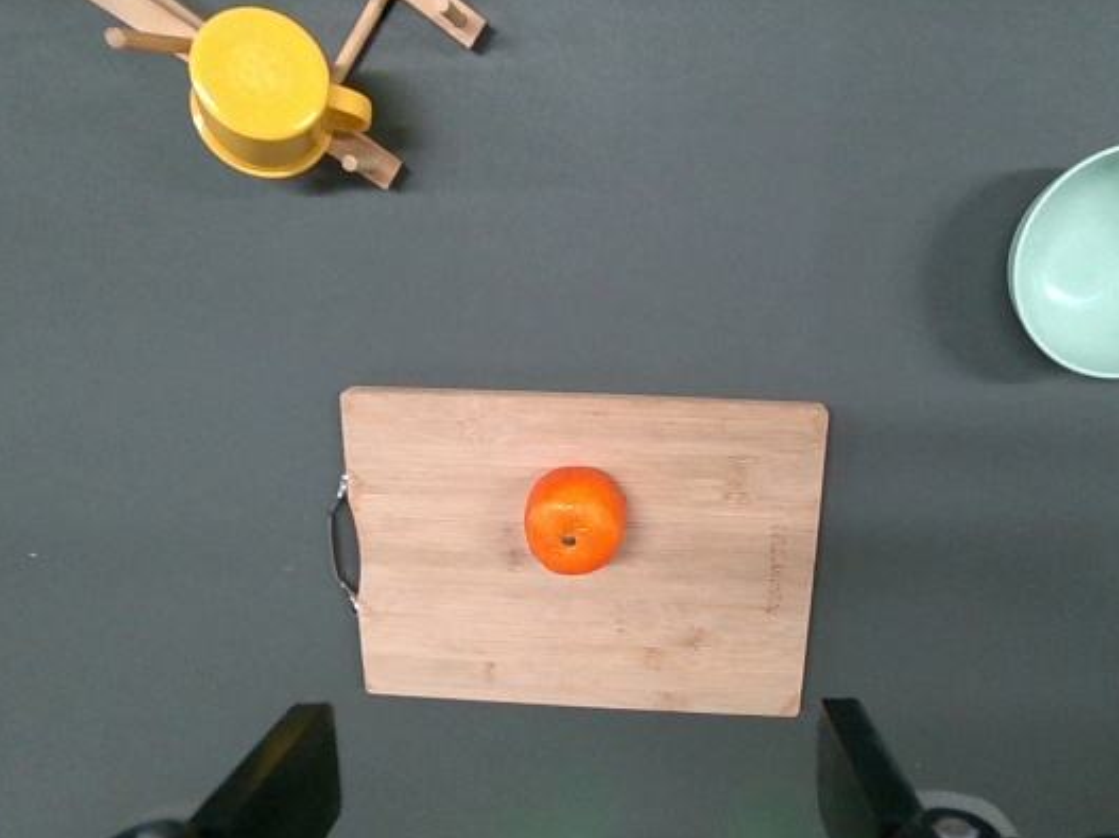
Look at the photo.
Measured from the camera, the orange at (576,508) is 52 centimeters away.
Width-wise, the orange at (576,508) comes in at 6 centimeters.
